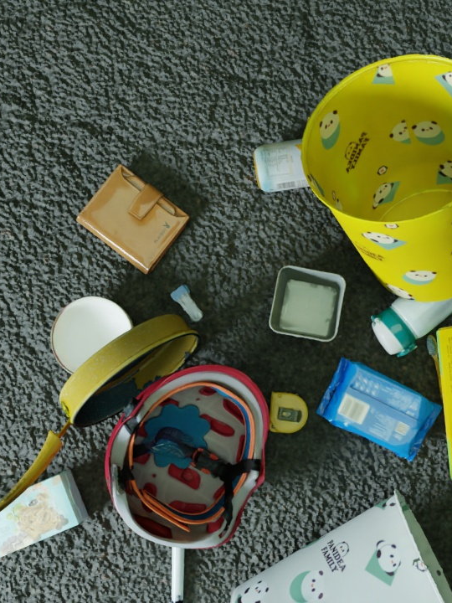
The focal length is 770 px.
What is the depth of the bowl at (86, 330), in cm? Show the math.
Opposite edges: (54, 357), (121, 307)
True size ≈ 11.7 cm
Apparent size = sqrt((121 - 54)^2 + (357 - 307)^2) = 84 px
Distance = focal length * true size / apparent size = 770 * 11.7 / 84 = 107.2 cm
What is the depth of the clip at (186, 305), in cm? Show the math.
Opposite edges: (176, 288), (200, 320)
True size ≈ 5.7 cm
Apparent size = sqrt((200 - 176)^2 + (320 - 288)^2) = 40 px
Distance = focal length * true size / apparent size = 770 * 5.7 / 40 = 109.7 cm
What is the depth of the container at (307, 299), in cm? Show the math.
Opposite edges: (273, 297), (341, 309)
True size ≈ 9.5 cm
Apparent size = sqrt((341 - 273)^2 + (309 - 297)^2) = 69 px
Distance = focal length * true size / apparent size = 770 * 9.5 / 69 = 106.0 cm
